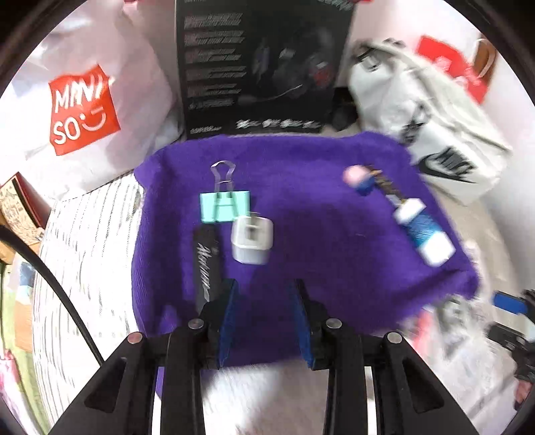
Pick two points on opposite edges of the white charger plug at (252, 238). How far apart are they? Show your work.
Actual size ≈ 4.1 cm
Endpoints: (252, 212), (252, 264)
Apparent size = 264 - 212 = 52 px
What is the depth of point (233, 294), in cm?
10.4
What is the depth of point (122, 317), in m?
0.134
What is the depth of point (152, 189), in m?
0.162
